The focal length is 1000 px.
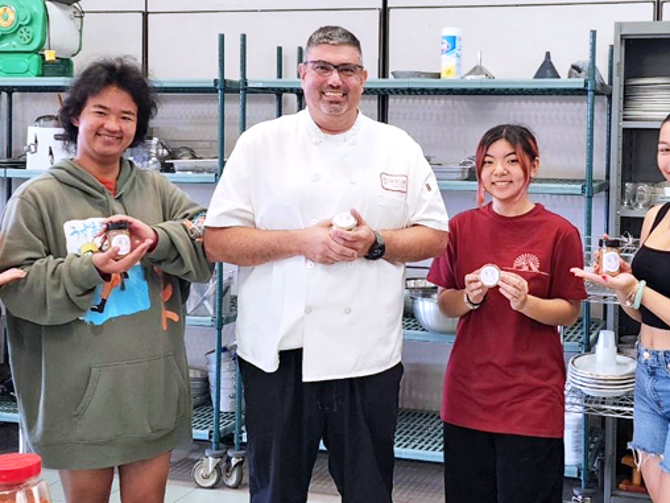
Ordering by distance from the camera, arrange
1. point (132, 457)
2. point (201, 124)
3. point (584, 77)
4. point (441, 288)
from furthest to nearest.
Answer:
point (201, 124), point (584, 77), point (441, 288), point (132, 457)

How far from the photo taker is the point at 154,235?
2487mm

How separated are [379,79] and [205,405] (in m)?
1.89

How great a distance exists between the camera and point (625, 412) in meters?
3.54

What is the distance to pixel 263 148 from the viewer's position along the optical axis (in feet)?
8.61

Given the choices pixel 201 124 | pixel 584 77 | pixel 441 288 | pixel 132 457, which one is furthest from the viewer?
pixel 201 124

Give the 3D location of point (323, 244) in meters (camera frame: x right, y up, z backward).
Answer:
(-0.03, 0.02, -2.49)

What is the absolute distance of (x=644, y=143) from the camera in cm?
459

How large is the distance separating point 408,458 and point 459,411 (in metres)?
1.57

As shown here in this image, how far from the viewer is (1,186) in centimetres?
535

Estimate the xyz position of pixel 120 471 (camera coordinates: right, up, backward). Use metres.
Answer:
(-0.56, -0.58, -2.62)

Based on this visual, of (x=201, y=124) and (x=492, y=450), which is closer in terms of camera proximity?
(x=492, y=450)

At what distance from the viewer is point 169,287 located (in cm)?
264

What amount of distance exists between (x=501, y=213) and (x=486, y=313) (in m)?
0.30

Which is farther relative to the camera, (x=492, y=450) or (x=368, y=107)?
(x=368, y=107)

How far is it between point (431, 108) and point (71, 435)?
113 inches

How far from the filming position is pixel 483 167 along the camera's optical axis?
2.99 m

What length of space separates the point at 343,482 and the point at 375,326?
0.43m

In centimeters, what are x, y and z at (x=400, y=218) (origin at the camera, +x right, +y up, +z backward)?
(17, 9, -268)

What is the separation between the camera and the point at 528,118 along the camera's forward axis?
4750 millimetres

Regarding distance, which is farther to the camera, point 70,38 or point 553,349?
point 70,38

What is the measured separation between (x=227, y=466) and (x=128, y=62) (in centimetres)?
241

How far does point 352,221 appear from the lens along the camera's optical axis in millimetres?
2481
